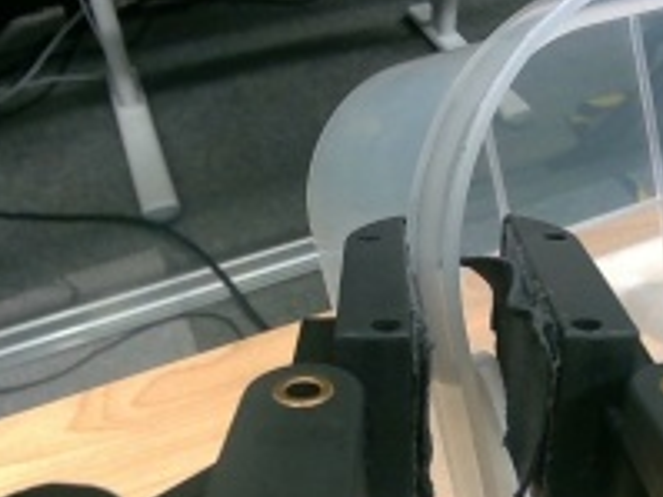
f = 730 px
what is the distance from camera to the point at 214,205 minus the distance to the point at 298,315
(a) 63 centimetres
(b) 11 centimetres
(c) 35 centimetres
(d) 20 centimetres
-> d
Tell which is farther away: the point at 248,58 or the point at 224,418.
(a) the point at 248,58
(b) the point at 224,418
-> a
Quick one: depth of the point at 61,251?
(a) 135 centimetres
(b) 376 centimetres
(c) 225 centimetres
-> a
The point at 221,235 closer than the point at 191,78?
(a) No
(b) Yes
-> b
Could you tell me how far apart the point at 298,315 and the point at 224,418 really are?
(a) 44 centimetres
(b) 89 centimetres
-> b
